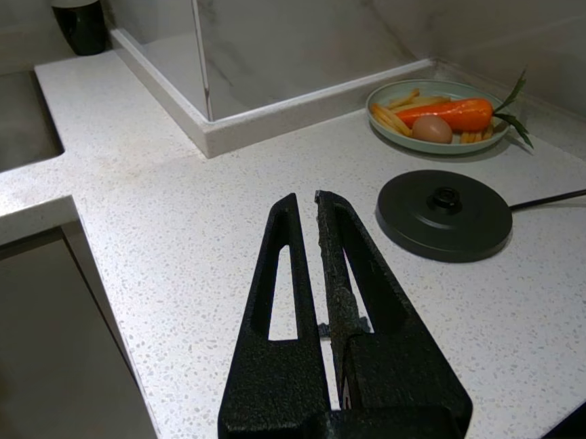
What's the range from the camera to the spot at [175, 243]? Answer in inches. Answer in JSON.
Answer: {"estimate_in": 18.2}
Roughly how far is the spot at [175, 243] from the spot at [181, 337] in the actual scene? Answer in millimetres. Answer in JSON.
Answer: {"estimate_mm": 119}
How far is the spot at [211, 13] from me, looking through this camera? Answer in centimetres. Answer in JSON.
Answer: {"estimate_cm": 48.4}
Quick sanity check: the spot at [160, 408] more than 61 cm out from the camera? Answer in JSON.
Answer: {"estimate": false}
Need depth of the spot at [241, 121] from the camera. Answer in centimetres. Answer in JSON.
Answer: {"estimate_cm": 57.7}
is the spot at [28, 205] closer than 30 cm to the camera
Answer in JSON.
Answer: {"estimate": false}
